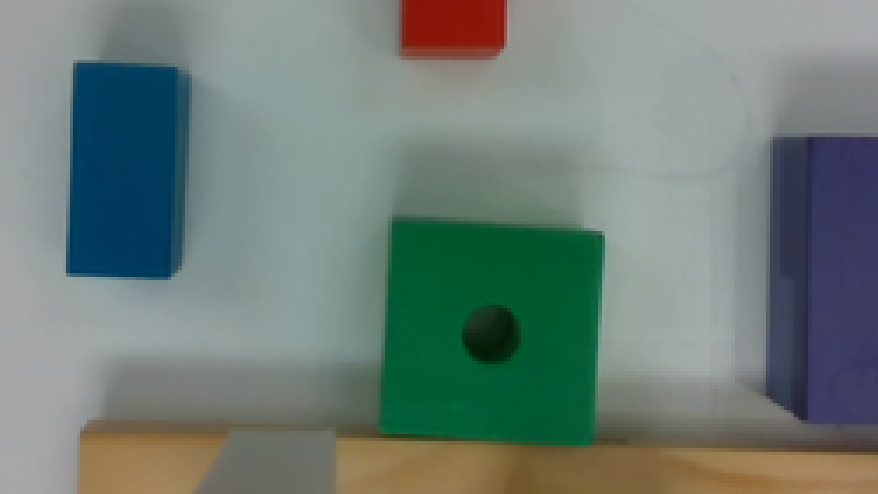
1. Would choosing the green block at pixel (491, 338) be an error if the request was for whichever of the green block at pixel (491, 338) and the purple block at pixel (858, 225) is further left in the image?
no
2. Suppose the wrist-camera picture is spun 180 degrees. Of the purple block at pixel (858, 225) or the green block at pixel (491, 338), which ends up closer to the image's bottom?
the purple block
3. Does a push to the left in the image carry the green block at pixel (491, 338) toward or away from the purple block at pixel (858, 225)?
away from
